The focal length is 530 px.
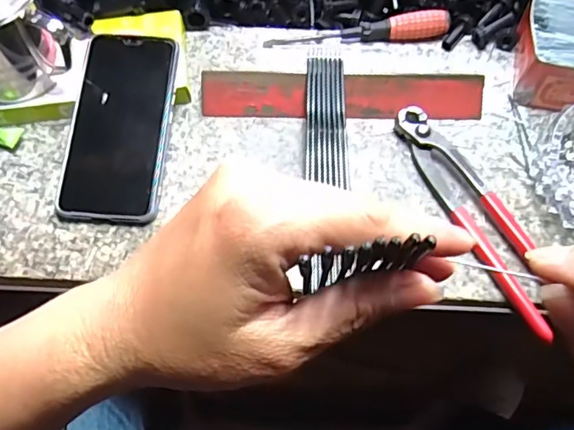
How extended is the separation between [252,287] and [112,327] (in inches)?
2.11

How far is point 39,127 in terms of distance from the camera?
44.9 cm

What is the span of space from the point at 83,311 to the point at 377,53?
15.28 inches

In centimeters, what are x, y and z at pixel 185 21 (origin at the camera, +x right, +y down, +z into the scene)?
(-9.3, -17.8, 49.4)

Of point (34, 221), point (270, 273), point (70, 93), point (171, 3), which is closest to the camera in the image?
point (270, 273)

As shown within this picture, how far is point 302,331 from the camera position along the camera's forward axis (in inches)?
6.64

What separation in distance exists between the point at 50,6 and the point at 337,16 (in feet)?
0.860

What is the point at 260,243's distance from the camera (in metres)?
0.156

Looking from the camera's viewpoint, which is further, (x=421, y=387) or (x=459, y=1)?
(x=421, y=387)

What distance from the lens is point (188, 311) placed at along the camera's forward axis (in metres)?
0.165

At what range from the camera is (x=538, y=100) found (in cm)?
44.2

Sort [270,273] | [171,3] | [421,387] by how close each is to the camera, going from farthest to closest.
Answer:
1. [421,387]
2. [171,3]
3. [270,273]

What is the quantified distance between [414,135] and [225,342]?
305mm

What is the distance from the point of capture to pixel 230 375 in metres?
0.170

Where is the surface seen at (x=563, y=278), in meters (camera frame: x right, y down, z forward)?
(0.076, 0.017, 0.146)

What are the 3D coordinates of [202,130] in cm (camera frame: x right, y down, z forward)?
(-7.0, -7.1, 44.6)

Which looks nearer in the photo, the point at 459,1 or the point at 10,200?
the point at 10,200

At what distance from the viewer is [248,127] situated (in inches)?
17.57

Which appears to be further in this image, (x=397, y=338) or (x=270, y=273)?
(x=397, y=338)

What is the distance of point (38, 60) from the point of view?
1.393ft

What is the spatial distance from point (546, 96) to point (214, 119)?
0.901 feet

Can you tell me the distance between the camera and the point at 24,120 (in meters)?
0.450

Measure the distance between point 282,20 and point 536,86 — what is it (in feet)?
0.770
